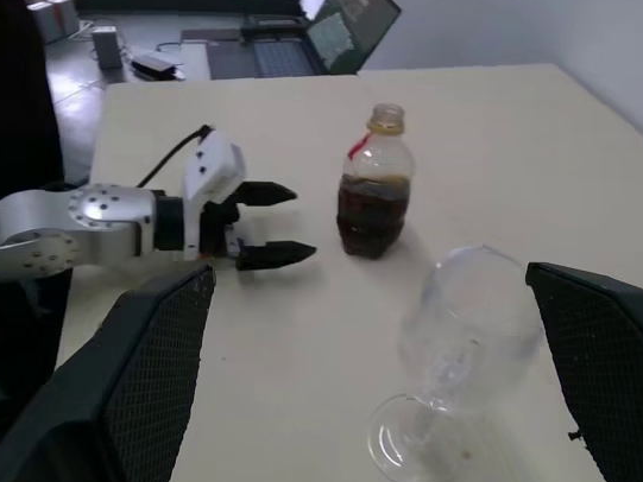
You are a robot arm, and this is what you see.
farther target (the laptop @ column 348, row 13, pixel column 271, row 274)	the laptop @ column 348, row 13
the laptop @ column 348, row 13–pixel column 128, row 324 distance	105.8 cm
pixel column 344, row 220 range from camera	44.4 cm
larger camera distance pixel column 502, row 437 or pixel column 376, row 293	pixel column 376, row 293
pixel column 184, row 69 camera range	100.1 cm
pixel column 382, row 441 depth value	33.8 cm
depth to pixel column 128, row 324	7.0 cm
